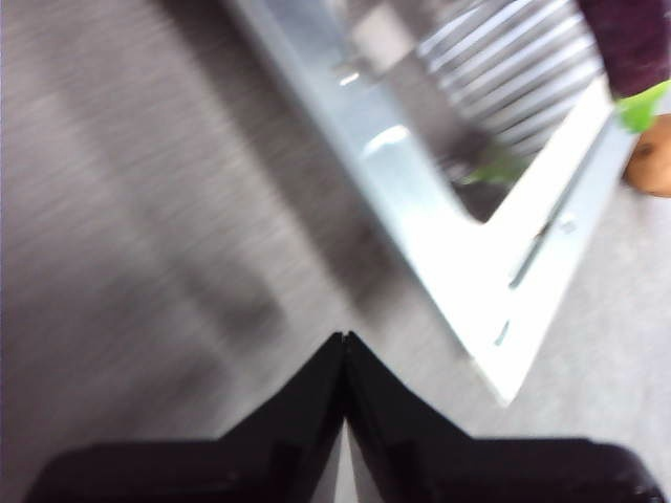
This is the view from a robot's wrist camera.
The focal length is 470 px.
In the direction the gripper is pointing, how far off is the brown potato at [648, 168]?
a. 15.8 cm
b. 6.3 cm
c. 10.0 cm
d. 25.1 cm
d

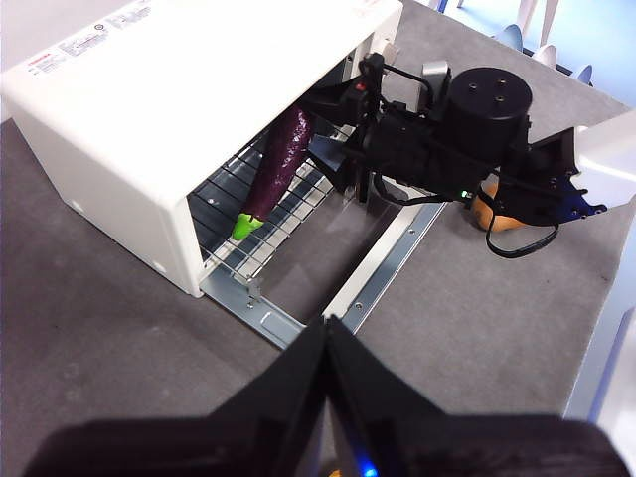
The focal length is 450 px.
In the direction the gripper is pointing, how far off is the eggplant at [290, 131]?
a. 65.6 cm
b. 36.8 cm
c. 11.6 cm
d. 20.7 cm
b

